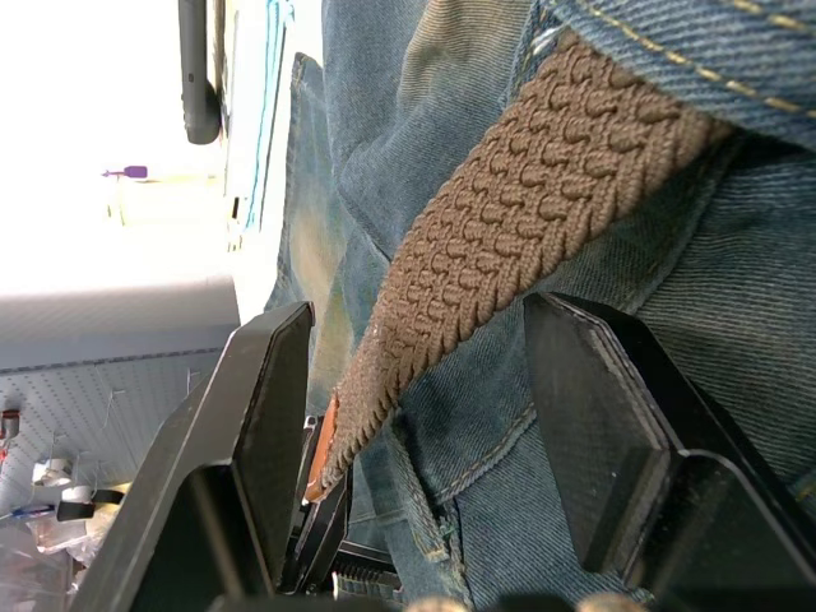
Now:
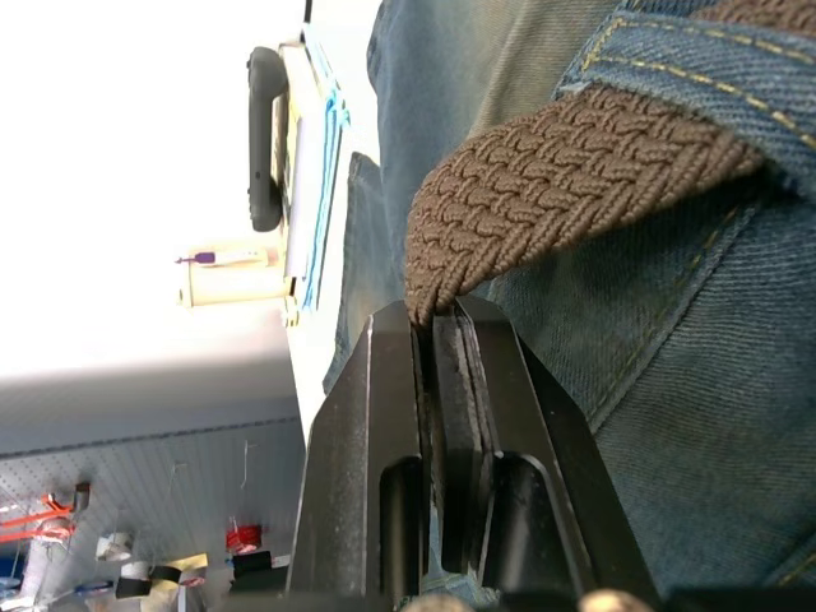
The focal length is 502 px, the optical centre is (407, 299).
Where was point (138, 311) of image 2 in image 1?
[61, 228]
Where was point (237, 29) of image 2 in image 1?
out of view
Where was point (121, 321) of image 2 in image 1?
[43, 239]
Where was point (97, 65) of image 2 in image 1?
out of view
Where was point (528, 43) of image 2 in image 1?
out of view
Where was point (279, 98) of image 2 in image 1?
out of view
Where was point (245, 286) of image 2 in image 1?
[181, 204]
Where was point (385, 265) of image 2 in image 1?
[329, 183]
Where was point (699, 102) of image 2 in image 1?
moved
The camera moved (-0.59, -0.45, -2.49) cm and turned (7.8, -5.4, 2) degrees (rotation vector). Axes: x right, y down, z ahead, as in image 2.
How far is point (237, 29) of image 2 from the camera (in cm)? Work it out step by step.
Same point in image 1: out of view, so can't triangulate
Depth: about 59.6 cm
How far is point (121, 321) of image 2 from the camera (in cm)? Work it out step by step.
Same point in image 1: (43, 239)
Lens distortion: small
With the camera's turn undone = (43, 239) rotated by (-7.8, 5.4, -2) degrees = (112, 320)
Parallax in x = 112 - 121 = -9 px, too small to triangulate
Depth: about 91.0 cm
